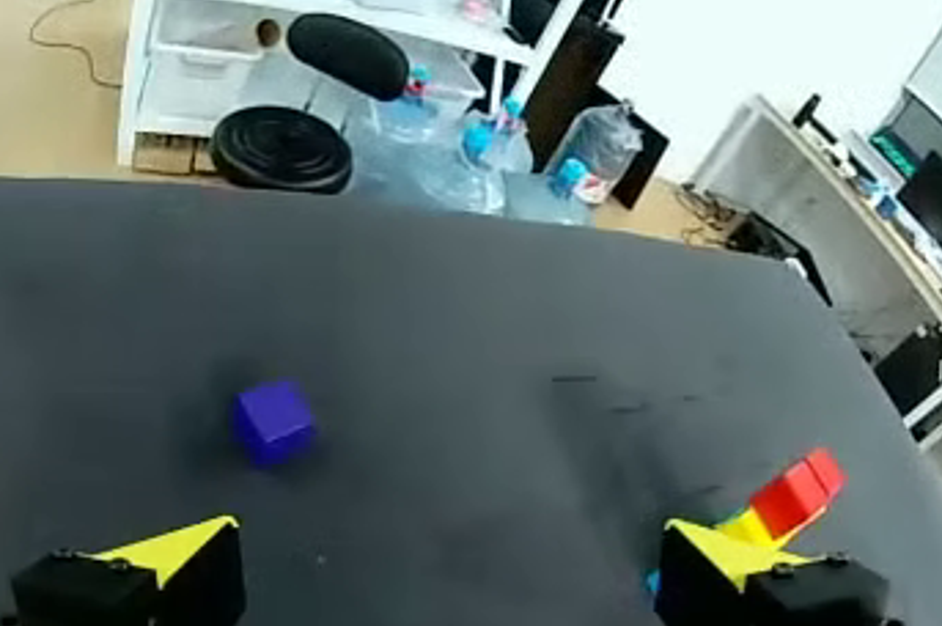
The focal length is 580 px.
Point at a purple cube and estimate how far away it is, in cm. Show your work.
Location: (276, 426)
Edges: (260, 388), (288, 457)
Span in the image = √((288 − 260)² + (457 − 388)²) = 74 px
Actual span ≈ 3.8 cm
Distance = focal length × actual span ÷ span in the image = 580 × 3.8 ÷ 74 = 29.8 cm
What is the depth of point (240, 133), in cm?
112.8
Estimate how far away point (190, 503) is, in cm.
25.6
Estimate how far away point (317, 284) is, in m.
0.39
